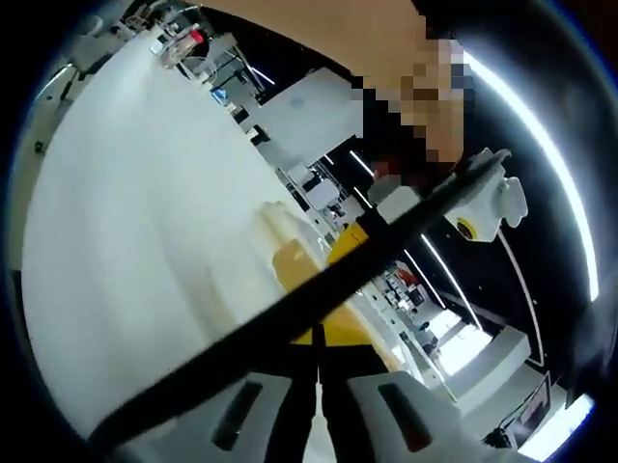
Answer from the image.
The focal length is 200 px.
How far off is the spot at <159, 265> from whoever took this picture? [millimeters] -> 107 millimeters.
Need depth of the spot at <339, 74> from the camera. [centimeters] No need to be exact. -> 273 centimeters.
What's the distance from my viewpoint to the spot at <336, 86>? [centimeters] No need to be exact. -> 270 centimeters.
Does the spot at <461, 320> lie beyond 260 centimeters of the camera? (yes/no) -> Yes.
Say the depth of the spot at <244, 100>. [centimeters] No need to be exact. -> 310 centimeters.
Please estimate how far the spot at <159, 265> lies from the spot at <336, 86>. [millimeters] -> 3597 millimeters.
